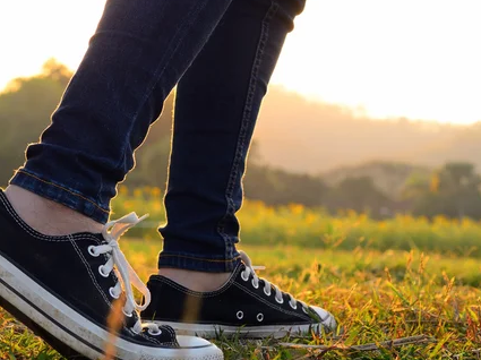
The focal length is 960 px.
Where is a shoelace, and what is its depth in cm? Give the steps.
Position in the image: (123, 270)
Endpoints: (110, 222), (140, 332)
Span in pixels = sqrt((140 - 110)^2 + (332 - 222)^2) = 114 px
Actual span ≈ 10.4 cm
Distance = focal length * actual span / span in pixels = 960 * 10.4 / 114 = 87.6 cm
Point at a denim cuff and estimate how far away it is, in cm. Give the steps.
Position in the image: (60, 195)
Endpoints: (14, 174), (109, 216)
Span in pixels = sqrt((109 - 14)^2 + (216 - 174)^2) = 104 px
Actual span ≈ 8.8 cm
Distance = focal length * actual span / span in pixels = 960 * 8.8 / 104 = 81.2 cm
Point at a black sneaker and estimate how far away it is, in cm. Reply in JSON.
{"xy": [69, 290], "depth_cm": 82.1}
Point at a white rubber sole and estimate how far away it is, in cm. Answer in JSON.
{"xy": [67, 317], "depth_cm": 81.0}
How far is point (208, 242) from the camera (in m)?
0.996
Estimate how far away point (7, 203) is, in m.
0.820
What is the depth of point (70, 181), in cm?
80.7
